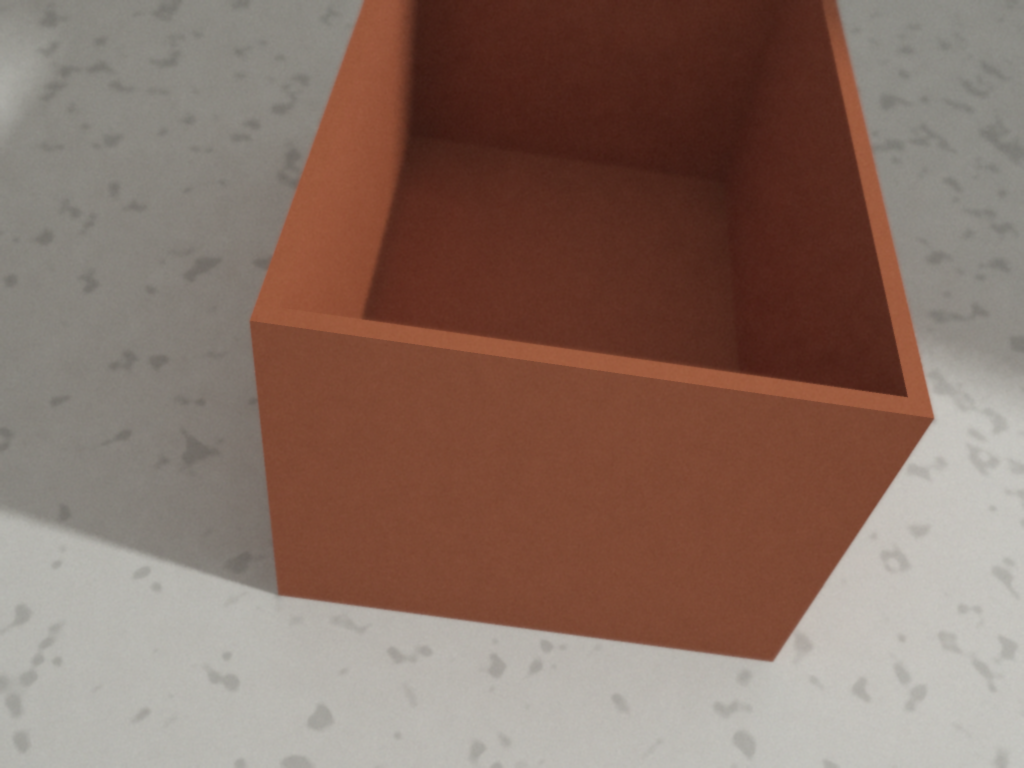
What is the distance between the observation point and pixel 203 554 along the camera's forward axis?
0.220m

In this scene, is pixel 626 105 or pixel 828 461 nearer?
pixel 828 461

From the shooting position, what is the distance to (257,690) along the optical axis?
7.96 inches

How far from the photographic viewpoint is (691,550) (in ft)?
0.624

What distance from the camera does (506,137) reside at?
31.5 cm

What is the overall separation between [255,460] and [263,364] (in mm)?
80

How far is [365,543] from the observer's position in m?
0.198

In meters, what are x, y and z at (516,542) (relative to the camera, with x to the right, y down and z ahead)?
(0.001, 0.029, 0.193)

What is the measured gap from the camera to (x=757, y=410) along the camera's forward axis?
16.0 centimetres

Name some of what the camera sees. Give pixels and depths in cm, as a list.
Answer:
- bin (596,242): 29.5 cm

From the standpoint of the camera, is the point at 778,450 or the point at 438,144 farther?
the point at 438,144

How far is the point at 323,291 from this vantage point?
0.197 meters

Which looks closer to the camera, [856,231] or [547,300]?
[856,231]

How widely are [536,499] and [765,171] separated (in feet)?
0.428

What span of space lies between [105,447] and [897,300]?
0.554 feet

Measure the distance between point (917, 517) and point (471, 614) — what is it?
4.35 inches

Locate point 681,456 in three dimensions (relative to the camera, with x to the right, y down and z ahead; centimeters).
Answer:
(2.7, 1.2, 17.0)

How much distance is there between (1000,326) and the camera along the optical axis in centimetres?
29.6
